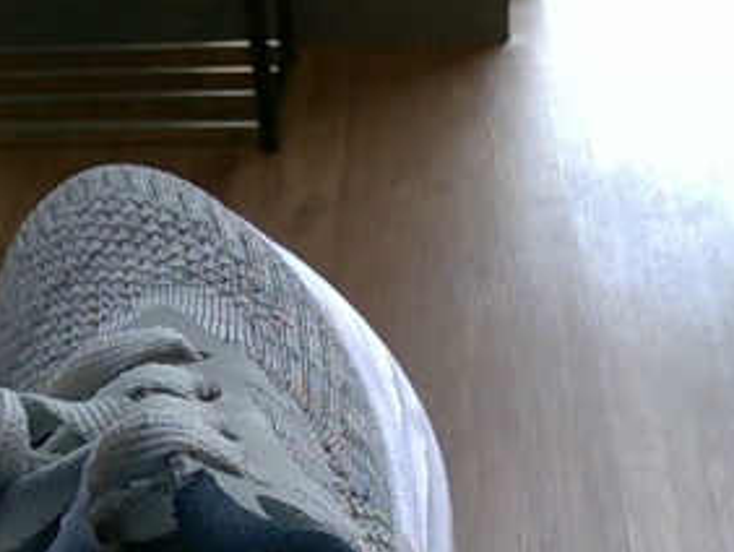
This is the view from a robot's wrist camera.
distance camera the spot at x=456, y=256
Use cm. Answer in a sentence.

The camera is 96.1 centimetres from the spot at x=456, y=256.

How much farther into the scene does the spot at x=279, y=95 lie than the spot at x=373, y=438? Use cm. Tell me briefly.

Approximately 107.0 centimetres.

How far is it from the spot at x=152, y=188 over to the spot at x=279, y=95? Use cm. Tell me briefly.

approx 104.5 centimetres

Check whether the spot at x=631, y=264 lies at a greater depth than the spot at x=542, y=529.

yes

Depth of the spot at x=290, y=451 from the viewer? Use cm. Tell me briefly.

Approximately 11.7 centimetres.

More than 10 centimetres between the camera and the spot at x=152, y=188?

yes

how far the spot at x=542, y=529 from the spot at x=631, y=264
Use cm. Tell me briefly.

approx 33.0 centimetres

